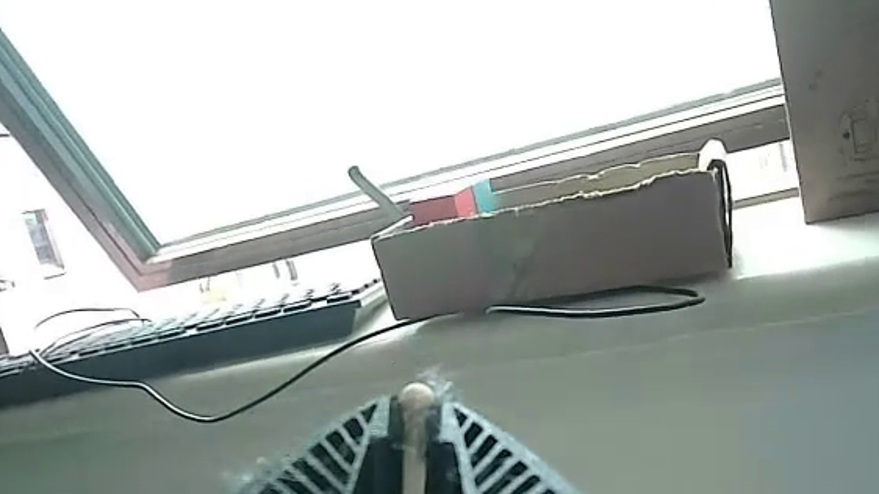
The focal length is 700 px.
| the cardboard box seen at (x=652, y=230) distance from lens (meters) | 0.339 |
| the cardboard box seen at (x=652, y=230) longest dimension (meters) | 0.181 |
